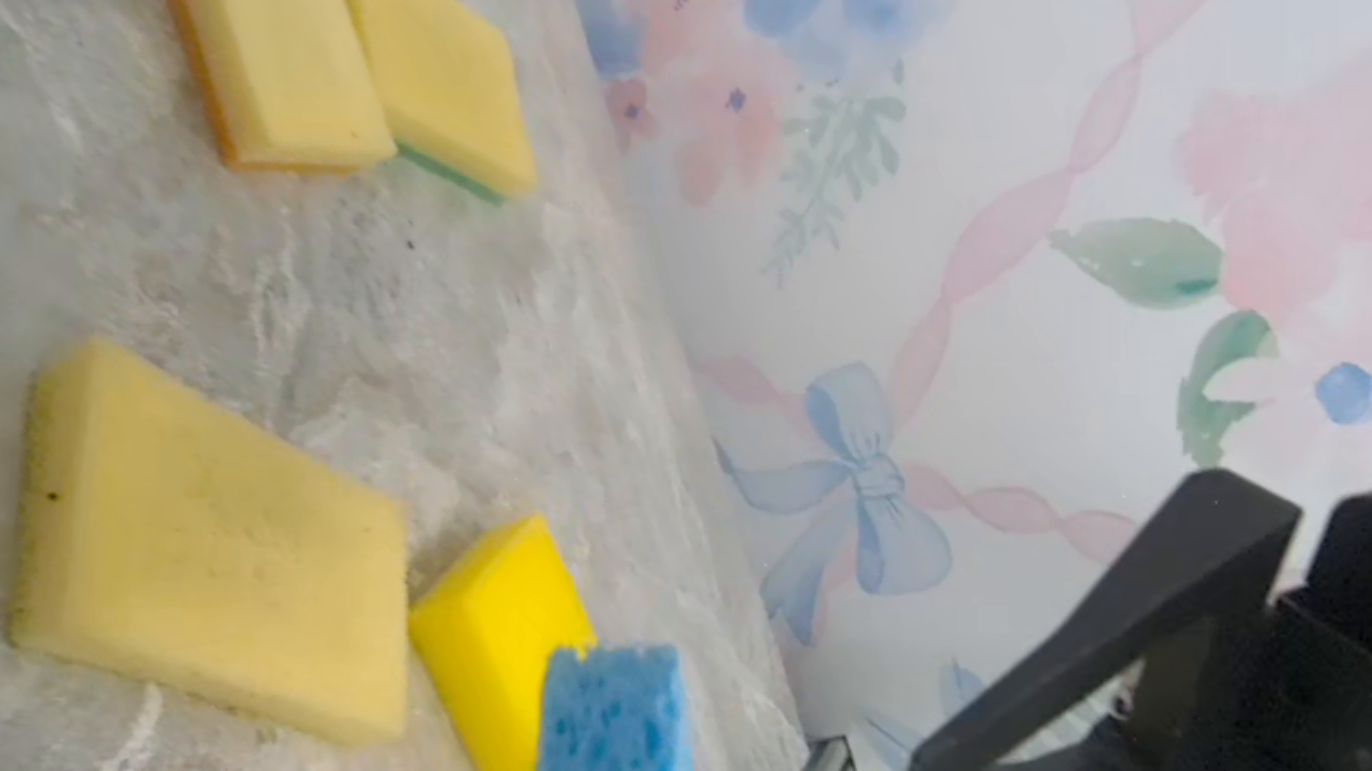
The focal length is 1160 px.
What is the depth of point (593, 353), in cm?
57.4
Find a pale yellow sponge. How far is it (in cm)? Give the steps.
Position in the image: (205, 560)
Edges: (180, 688), (256, 427)
Span in the image = sqrt((256 - 180)^2 + (688 - 427)^2) = 272 px
True span: about 6.9 cm
Distance = focal length * true span / span in the image = 1160 * 6.9 / 272 = 29.4 cm
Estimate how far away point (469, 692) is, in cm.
38.4
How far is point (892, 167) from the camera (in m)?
0.695
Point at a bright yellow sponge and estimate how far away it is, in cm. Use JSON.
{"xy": [493, 623], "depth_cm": 38.2}
